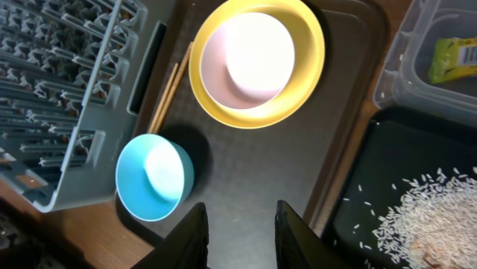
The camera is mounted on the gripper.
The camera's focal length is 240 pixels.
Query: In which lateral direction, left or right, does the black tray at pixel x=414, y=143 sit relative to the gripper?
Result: Right.
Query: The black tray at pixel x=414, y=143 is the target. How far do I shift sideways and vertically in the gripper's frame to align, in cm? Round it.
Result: 20 centimeters to the right; 5 centimeters down.
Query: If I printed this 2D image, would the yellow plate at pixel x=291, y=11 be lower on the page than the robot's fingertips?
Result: No.
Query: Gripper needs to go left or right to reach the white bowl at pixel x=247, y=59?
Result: Right.
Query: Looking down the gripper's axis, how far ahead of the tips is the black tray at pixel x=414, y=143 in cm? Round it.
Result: 16 centimeters.
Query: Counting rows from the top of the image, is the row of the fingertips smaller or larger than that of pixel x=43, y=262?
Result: Smaller.
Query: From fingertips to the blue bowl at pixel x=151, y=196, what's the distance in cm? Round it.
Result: 32 centimeters.
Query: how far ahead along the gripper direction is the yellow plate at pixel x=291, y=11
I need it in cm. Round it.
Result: 28 centimeters.
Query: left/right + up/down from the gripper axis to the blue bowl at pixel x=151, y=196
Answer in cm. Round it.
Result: 13 centimeters to the left; 18 centimeters down.
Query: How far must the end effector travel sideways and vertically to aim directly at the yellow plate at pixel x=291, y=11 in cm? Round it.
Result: 7 centimeters to the right; 8 centimeters up.
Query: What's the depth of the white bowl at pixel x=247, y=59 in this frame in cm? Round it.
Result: 33 centimeters.
